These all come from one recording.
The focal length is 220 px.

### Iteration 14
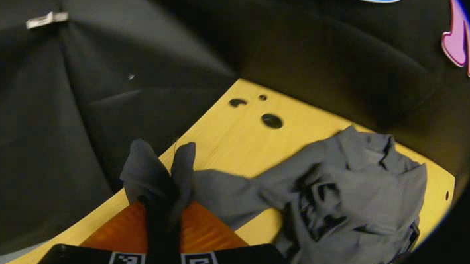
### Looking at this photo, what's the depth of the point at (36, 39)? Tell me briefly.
The camera is 27.7 cm from the point at (36, 39).

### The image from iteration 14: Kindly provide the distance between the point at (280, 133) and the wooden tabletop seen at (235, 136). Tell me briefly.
About 10.8 cm.

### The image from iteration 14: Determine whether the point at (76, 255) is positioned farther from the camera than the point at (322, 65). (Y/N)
N


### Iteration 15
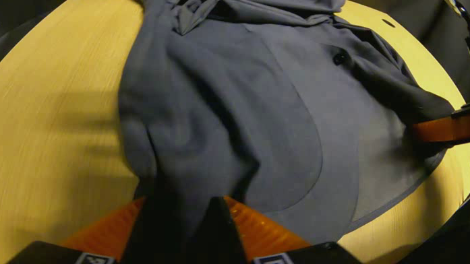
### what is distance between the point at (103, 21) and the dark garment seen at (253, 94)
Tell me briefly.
Somewhere around 28.2 cm.

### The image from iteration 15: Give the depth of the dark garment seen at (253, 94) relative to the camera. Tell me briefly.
About 19.1 cm from the camera.

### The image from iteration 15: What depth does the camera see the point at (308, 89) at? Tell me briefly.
It's 21.2 cm away.

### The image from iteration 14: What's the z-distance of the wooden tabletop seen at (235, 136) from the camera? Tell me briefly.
It's about 45.5 cm away.

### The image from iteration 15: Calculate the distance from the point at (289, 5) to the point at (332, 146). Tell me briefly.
24.9 cm

